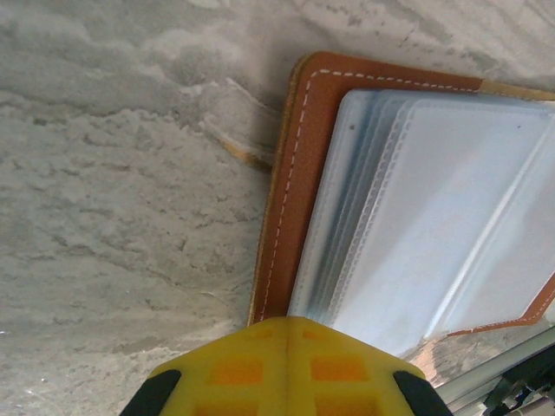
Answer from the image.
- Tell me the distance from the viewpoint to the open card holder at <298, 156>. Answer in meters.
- 0.068 m
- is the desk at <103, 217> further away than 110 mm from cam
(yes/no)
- no
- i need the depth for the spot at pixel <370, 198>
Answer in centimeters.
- 7.4 cm
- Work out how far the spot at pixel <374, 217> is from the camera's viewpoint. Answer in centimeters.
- 7.8 cm
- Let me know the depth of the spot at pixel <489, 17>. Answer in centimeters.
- 8.2 cm
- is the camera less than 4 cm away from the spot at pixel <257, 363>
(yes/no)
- no
